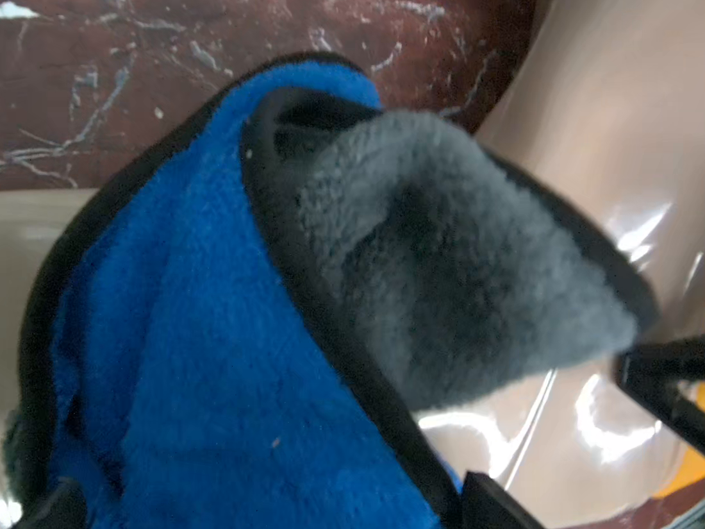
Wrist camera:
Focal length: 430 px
Operator: What's the camera's distance to the spot at 188,36 (cm)?
Robot: 12.9 cm.
Operator: I want to know how far the spot at 469,509 is from the spot at 270,23. [cm]
Robot: 14.2 cm.
Operator: Tell me the distance from the viewpoint to the spot at 343,2. [cm]
Robot: 15.3 cm.
Operator: How much distance lies between the spot at 343,2 and the spot at 307,23, point to point (cm)?
Robot: 1.6 cm.
Operator: How far away does the spot at 304,2 sit from the point where this was shot (cm)?
Robot: 14.6 cm.
Operator: Which has the lower depth value, the spot at 469,509 or the spot at 231,21?
Robot: The spot at 469,509.
